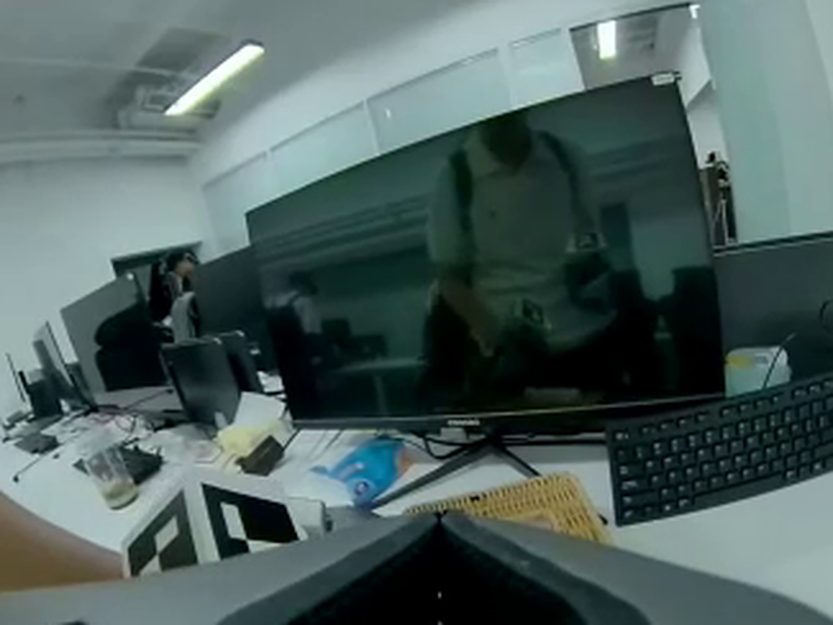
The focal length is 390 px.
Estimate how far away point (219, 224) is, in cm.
373.4
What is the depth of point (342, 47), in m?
2.690
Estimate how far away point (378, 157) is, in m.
0.465
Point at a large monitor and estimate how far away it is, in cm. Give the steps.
Position in the image: (513, 272)
Edge pixels: (454, 135), (532, 432)
Span in the image = sqrt((532 - 454)**2 + (432 - 135)**2) = 307 px
Physical span ~ 36.5 cm
Depth = focal length * physical span / span in the image = 390 * 36.5 / 307 = 46.4 cm
